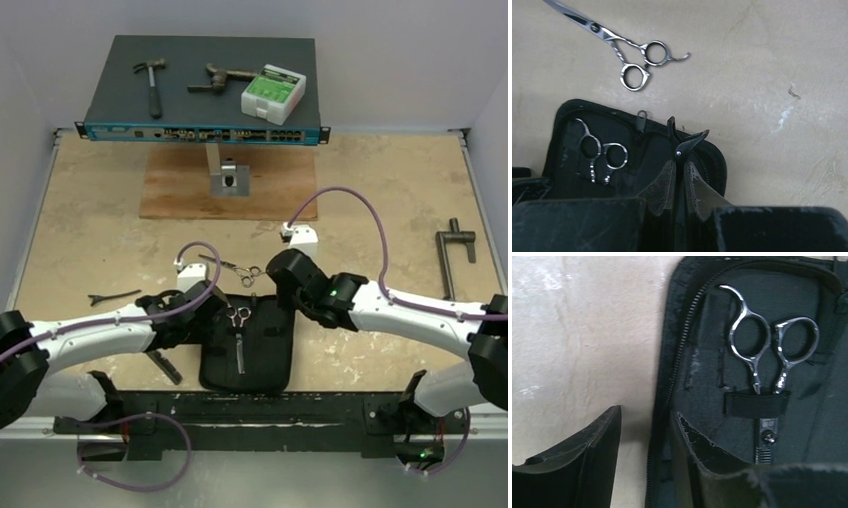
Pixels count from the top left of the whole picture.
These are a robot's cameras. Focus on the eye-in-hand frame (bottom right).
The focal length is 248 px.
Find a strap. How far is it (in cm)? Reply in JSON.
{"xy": [754, 403], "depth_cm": 14.9}
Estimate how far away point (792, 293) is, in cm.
13.7
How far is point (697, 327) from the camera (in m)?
0.135
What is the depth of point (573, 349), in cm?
13.6
